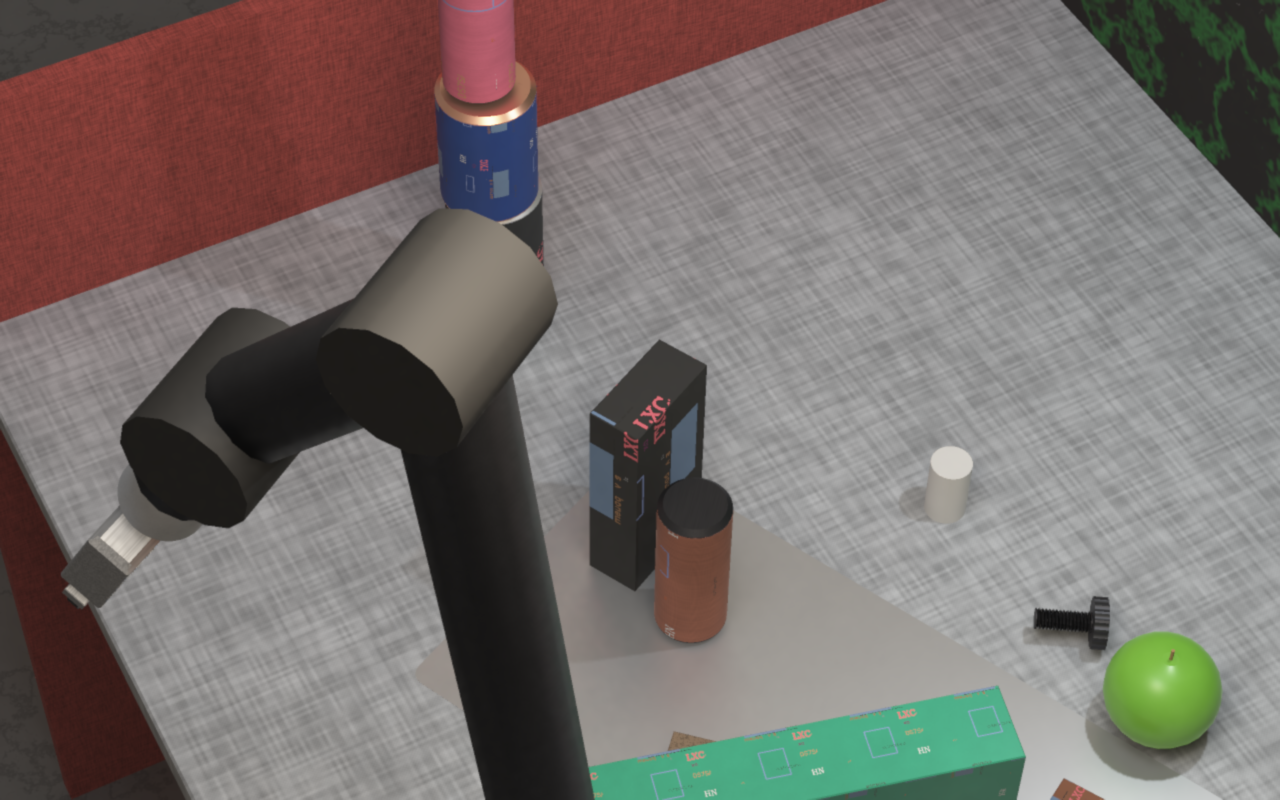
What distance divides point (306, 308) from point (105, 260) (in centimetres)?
16.4

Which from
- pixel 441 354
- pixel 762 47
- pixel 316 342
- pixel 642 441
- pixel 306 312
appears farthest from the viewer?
pixel 762 47

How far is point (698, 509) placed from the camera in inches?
76.39

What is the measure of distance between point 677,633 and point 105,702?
82.7 centimetres

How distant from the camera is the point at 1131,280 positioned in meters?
2.265

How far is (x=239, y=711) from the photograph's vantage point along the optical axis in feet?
6.526

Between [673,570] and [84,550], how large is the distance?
575 millimetres

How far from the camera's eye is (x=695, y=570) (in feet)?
6.426

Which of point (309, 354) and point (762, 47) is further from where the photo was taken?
point (762, 47)

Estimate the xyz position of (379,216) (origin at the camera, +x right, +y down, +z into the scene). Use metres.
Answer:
(-0.213, -0.150, 2.300)

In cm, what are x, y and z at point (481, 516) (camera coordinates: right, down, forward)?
(-7.4, 5.4, 130.4)

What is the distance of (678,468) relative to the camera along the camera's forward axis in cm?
201.6

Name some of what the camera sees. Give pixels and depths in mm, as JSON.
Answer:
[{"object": "box", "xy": [642, 457], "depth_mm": 1946}]

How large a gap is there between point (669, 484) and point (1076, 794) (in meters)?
0.360

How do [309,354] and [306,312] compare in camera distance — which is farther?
[306,312]

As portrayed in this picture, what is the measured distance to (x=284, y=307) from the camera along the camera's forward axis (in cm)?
223.5

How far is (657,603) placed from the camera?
2.017 m

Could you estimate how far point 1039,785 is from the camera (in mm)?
1957
